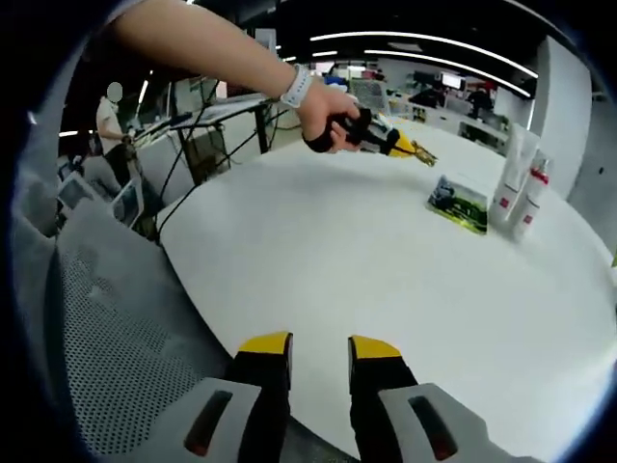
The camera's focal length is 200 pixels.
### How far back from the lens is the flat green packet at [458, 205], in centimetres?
29.2 cm.

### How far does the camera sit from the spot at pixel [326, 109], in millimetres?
237 mm.

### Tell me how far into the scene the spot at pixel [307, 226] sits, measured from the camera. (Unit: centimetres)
26.9 cm.

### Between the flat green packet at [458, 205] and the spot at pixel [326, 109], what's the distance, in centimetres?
26.6 cm.

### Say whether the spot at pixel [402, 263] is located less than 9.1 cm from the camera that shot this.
No.

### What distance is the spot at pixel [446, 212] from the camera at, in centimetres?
28.1 cm.

